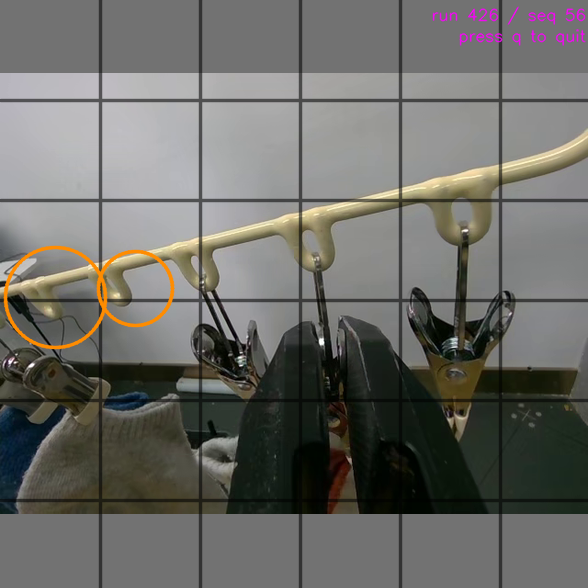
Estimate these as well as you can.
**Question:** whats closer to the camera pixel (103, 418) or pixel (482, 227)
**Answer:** Pixel (482, 227)

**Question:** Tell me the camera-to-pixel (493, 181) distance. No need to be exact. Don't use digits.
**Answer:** One hundred five millimetres

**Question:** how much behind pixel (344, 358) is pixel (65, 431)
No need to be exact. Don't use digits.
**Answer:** Sixty-two millimetres

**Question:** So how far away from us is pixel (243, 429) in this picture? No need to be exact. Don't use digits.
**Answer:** Sixty-seven millimetres

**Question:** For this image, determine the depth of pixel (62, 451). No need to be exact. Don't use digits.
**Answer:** One hundred fifty-eight millimetres

